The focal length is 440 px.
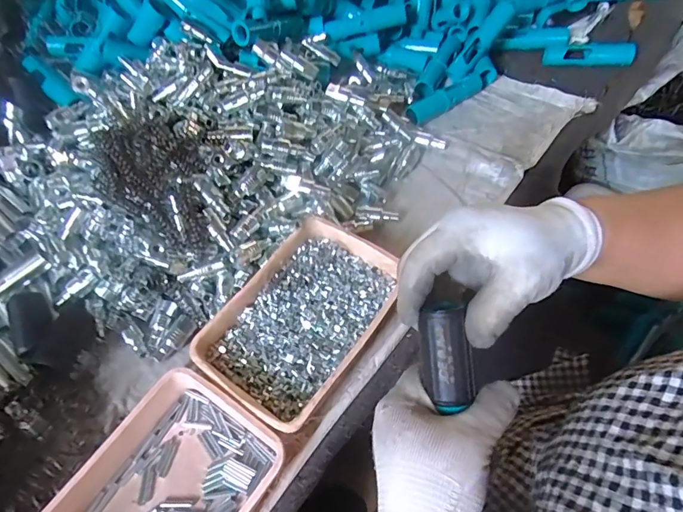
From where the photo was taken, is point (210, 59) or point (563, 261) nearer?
point (563, 261)

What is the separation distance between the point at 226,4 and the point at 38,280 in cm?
40.9

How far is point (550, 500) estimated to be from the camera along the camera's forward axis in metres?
0.262

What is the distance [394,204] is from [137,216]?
0.972 ft

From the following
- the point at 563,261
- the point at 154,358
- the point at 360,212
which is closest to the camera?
the point at 563,261

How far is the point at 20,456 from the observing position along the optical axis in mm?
408

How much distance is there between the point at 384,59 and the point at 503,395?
58.3 centimetres

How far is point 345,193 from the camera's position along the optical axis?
1.822ft

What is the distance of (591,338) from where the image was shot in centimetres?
98.3

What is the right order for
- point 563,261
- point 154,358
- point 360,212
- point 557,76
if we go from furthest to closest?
1. point 557,76
2. point 360,212
3. point 154,358
4. point 563,261

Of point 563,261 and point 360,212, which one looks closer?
point 563,261

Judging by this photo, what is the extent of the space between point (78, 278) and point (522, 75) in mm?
668

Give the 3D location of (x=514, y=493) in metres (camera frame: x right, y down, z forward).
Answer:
(0.129, 0.177, 0.330)

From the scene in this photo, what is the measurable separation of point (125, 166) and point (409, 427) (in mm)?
385

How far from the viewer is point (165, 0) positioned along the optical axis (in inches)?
23.03

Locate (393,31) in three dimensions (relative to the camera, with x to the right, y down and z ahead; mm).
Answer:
(79, -346, 682)

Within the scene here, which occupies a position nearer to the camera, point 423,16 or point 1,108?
point 1,108

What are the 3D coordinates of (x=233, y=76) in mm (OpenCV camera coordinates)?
(-136, -227, 562)

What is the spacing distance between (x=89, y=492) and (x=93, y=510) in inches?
0.60

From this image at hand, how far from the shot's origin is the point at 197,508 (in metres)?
0.379

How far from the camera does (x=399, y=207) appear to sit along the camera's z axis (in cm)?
54.8

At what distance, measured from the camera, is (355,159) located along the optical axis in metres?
0.541

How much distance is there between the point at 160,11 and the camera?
59.5 centimetres
